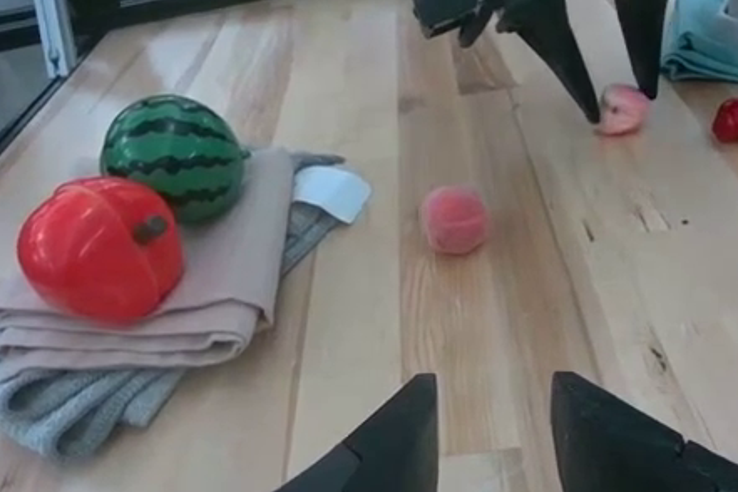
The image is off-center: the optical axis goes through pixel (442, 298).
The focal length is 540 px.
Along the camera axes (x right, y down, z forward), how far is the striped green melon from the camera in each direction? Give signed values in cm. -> [-11.9, -6.7, 23.6]
